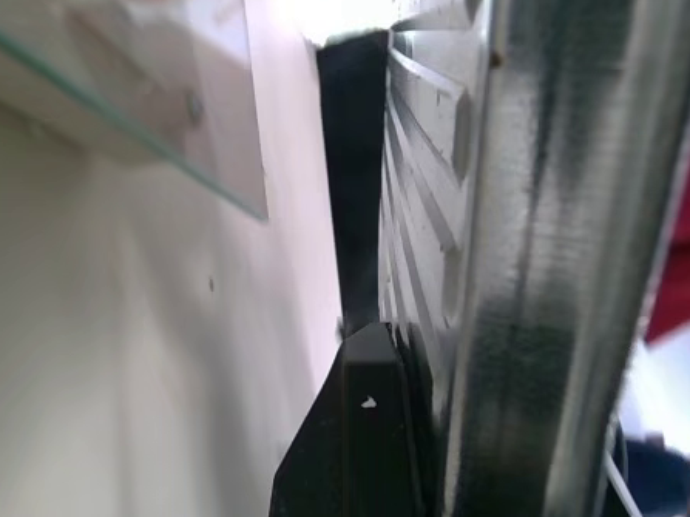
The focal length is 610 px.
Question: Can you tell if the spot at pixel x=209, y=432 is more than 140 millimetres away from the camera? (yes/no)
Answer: yes

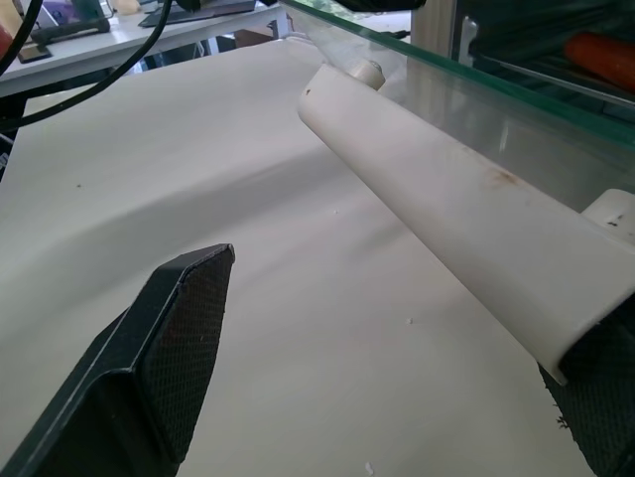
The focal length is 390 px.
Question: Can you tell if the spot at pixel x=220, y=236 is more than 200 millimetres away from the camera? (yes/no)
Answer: yes

